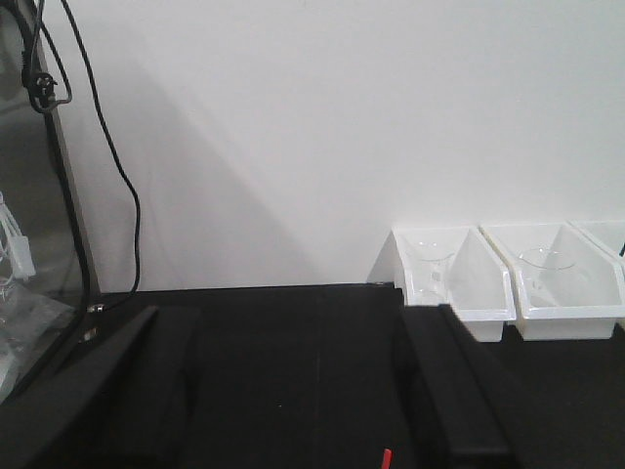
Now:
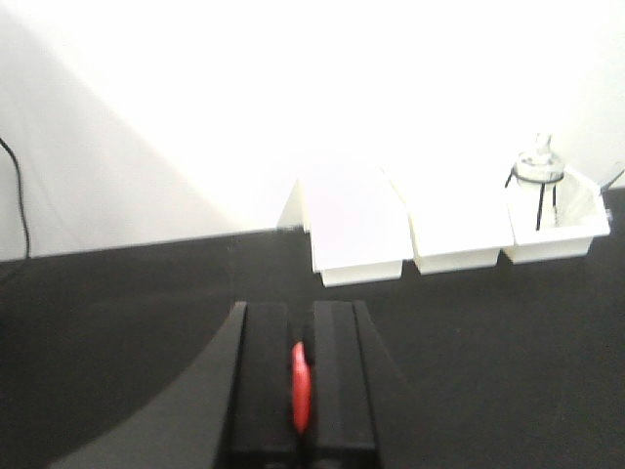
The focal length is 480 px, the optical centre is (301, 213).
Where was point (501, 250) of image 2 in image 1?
[617, 322]
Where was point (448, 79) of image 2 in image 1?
[553, 141]
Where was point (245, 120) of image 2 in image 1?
[343, 174]
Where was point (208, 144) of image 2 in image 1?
[307, 195]
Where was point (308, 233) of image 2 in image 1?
[399, 288]
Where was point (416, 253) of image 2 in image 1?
[519, 314]
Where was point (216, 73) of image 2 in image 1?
[320, 130]
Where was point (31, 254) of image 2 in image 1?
[138, 288]
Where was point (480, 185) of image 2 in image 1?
[591, 249]
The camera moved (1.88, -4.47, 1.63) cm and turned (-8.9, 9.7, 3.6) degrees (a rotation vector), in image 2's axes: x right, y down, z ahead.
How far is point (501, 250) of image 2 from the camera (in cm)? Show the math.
Same point in image 1: (617, 322)
Lens distortion: small
Corrected for the turn = (617, 322) rotated by (8.9, -9.7, -3.6) degrees = (510, 224)
Shift in y = 224 − 250 = -26 px
Pixels from centre = 224 − 213 = 11 px
Depth = (focal length × move down − pixels from centre × move ahead) ÷ shift = (480 × (-4.47) − 11 × 1.63) ÷ (-26) = (-2145.6 − 17.93) ÷ (-26) = -2163.53 ÷ (-26) = 83.2 cm
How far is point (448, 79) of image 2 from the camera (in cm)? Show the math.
Same point in image 1: (553, 141)
Lens distortion: small
Corrected for the turn = (553, 141) rotated by (8.9, -9.7, -3.6) degrees = (457, 57)
Shift in y = 57 − 79 = -22 px
Pixels from centre = 57 − 213 = -156 px
Depth = (focal length × move down − pixels from centre × move ahead) ÷ shift = (480 × (-4.47) − (-156) × 1.63) ÷ (-22) = (-2145.6 − (-254.28)) ÷ (-22) = -1891.32 ÷ (-22) = 86.0 cm
